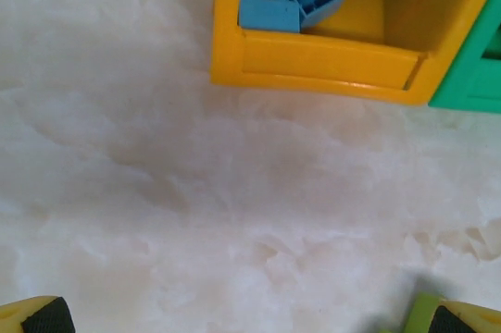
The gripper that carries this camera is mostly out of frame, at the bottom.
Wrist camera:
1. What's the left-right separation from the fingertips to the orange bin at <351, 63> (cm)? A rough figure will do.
It's 5 cm right.
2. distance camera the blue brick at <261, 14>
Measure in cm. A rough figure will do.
Somewhere near 18 cm.
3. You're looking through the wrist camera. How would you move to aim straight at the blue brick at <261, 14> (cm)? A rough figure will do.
Move 1 cm right and 7 cm up.
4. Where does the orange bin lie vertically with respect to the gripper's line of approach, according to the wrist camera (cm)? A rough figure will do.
It's 5 cm up.
